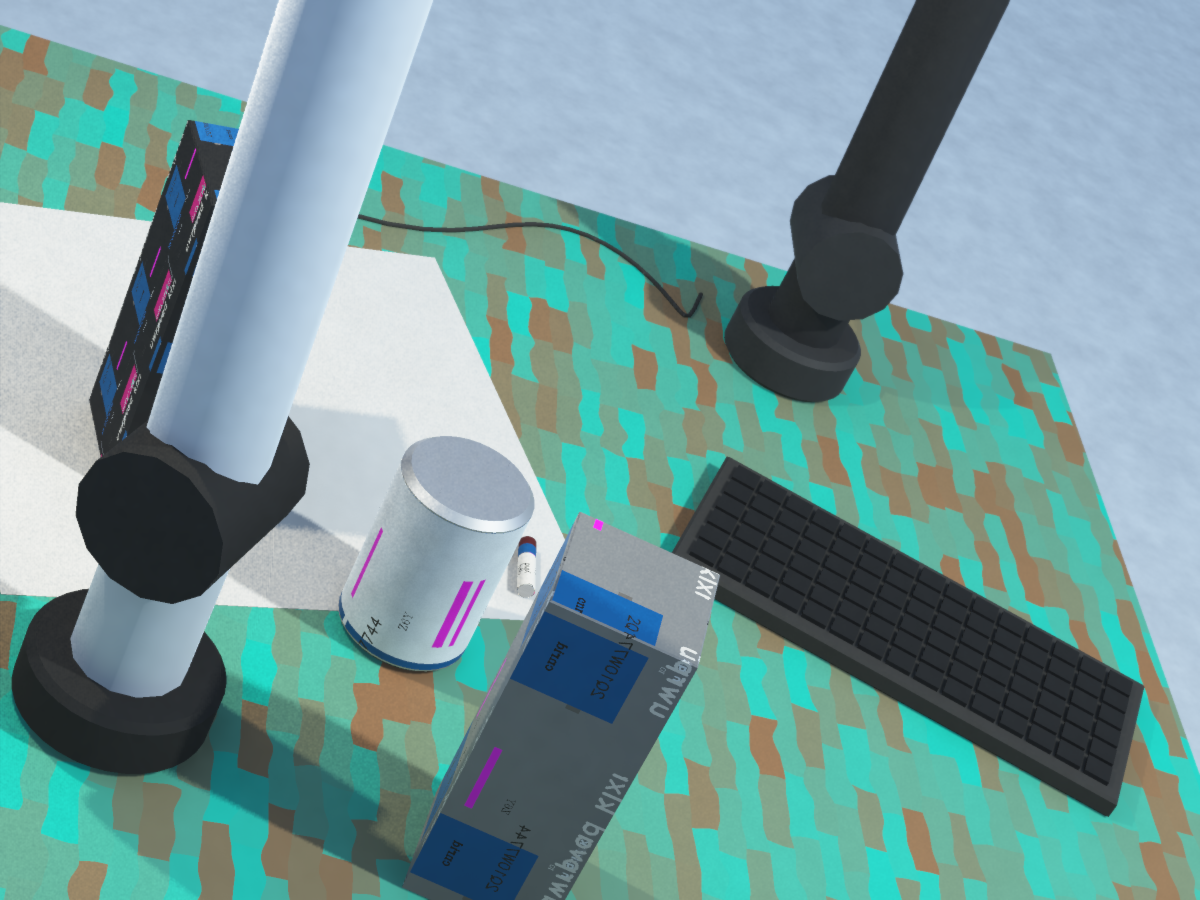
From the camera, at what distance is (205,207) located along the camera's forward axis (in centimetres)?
126.7

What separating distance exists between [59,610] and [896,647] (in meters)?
0.527

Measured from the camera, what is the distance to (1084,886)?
143.2 cm

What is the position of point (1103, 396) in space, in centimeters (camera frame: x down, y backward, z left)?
(-8.2, -386.7, -77.2)

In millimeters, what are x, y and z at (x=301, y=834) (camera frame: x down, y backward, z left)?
(187, -1225, 145)

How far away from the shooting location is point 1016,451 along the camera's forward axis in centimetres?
178.1

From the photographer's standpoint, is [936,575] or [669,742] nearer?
[669,742]

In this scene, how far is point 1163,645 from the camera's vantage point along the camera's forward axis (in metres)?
3.388

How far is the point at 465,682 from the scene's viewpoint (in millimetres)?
1359

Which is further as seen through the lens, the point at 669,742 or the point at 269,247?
the point at 669,742

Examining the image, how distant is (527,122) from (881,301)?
2.203 m

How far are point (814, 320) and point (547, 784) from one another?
0.602 m

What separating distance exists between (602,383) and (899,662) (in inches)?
11.10

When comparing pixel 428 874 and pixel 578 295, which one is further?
pixel 578 295

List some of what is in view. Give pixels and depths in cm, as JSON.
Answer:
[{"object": "battery", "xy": [526, 567], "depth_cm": 144.0}, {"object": "can", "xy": [435, 553], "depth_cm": 129.6}]

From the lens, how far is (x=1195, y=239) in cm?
445.4

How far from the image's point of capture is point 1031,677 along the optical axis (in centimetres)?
154.1

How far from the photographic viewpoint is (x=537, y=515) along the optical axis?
1500 millimetres
